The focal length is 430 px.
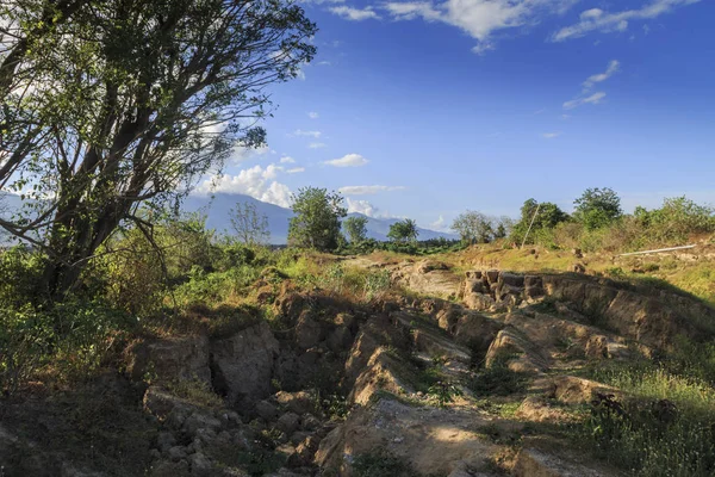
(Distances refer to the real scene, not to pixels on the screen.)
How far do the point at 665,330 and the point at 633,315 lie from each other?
3.16 feet

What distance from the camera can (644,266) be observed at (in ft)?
69.4

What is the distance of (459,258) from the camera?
127ft

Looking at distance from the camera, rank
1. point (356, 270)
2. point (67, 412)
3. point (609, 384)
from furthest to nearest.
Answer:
1. point (356, 270)
2. point (609, 384)
3. point (67, 412)

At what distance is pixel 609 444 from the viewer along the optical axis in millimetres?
5863

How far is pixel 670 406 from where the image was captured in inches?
249

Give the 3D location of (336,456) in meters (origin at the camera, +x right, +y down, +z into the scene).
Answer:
(-0.33, 3.43, 6.76)

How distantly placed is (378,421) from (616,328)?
377 inches

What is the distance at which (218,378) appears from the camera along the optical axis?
973 centimetres

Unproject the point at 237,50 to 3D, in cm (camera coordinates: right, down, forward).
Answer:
(-311, -487, 1112)

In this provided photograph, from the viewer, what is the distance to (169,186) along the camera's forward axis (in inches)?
400

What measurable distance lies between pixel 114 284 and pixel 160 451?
18.3 ft

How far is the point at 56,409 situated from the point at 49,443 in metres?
0.87

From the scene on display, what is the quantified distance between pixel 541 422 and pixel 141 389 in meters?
7.11

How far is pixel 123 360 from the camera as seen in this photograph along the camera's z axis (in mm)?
8492

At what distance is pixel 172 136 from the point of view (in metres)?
9.17

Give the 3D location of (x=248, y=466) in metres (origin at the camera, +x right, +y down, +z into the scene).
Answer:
(-1.71, 3.58, 6.72)

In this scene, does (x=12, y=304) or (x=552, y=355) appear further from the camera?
(x=552, y=355)

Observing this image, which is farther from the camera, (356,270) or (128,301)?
(356,270)

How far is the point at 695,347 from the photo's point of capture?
35.6 feet

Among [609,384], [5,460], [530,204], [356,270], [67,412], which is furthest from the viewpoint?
[530,204]

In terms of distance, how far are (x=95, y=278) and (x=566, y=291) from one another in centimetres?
1491

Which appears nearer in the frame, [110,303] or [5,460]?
[5,460]
